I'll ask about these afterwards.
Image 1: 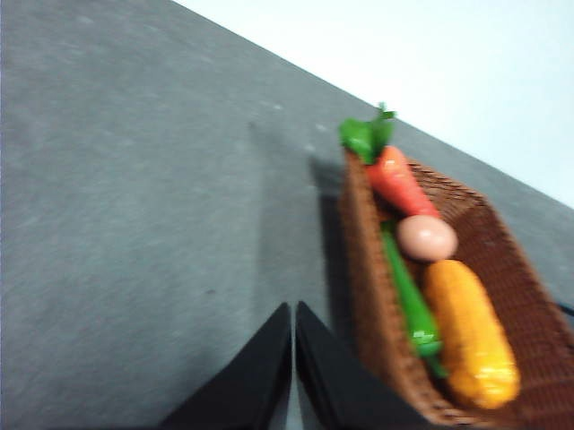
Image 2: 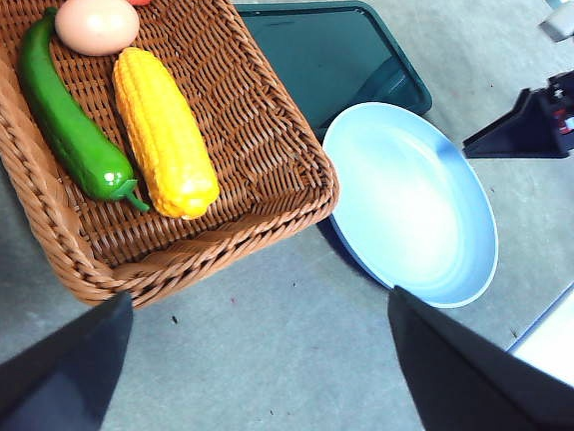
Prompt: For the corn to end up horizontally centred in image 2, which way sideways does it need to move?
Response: right

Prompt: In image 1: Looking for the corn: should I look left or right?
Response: right

